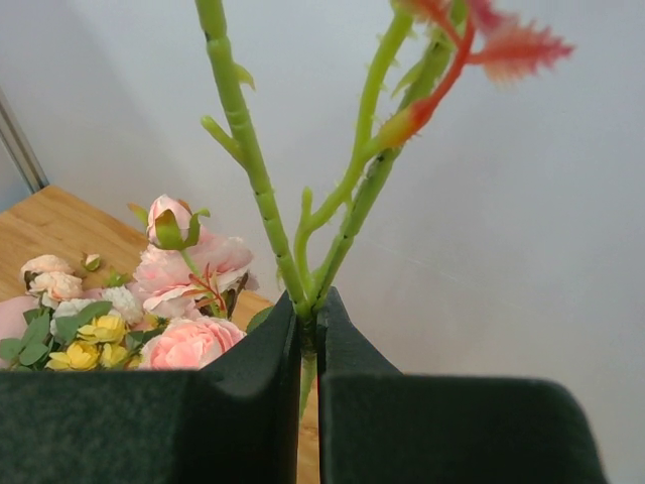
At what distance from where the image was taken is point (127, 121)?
637 millimetres

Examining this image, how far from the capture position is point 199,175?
0.629m

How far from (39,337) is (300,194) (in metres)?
0.441

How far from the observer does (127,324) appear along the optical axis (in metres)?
0.659

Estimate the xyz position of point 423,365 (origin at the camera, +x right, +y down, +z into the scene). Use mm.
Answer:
(148, 179, 628)

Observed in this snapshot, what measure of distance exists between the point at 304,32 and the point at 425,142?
154 mm

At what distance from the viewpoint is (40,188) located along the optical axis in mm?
923

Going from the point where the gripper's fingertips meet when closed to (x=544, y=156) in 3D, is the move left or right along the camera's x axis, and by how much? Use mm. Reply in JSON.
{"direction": "right", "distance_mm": 187}

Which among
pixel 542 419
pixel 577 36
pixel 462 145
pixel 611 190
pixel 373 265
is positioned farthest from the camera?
pixel 373 265

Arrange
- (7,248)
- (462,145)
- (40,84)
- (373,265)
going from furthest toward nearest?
(7,248) > (40,84) > (373,265) > (462,145)

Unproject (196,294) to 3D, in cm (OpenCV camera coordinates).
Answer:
(-7.3, 3.1, 25.4)

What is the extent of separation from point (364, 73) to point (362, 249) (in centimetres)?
22.1

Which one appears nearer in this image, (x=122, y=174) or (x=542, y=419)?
(x=542, y=419)

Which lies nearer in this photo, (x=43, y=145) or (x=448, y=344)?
(x=448, y=344)

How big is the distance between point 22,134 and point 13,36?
240mm

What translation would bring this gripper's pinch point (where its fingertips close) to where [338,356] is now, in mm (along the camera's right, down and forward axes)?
(6, 4, -64)

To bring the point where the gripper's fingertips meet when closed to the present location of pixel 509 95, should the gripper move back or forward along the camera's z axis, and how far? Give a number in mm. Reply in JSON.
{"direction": "forward", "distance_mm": 188}

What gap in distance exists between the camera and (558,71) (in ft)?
1.011

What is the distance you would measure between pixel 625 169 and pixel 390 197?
215 millimetres

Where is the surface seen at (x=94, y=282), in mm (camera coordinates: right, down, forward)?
(-389, 70, 746)

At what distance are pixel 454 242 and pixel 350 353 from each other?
39.7 cm

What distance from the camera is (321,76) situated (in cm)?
42.5

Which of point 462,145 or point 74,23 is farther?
point 74,23

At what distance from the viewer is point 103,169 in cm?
76.7

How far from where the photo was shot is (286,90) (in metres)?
0.458

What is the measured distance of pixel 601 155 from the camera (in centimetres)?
32.7

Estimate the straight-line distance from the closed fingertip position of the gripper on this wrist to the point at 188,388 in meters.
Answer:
0.116
